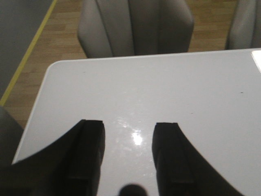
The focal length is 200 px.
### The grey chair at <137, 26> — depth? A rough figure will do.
Roughly 92 cm from the viewpoint.

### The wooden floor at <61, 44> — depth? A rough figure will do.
Roughly 215 cm from the viewpoint.

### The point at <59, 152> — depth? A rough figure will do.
Roughly 8 cm from the viewpoint.

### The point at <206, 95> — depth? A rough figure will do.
Roughly 58 cm from the viewpoint.

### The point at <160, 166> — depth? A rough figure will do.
Roughly 9 cm from the viewpoint.

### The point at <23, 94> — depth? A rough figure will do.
Roughly 175 cm from the viewpoint.

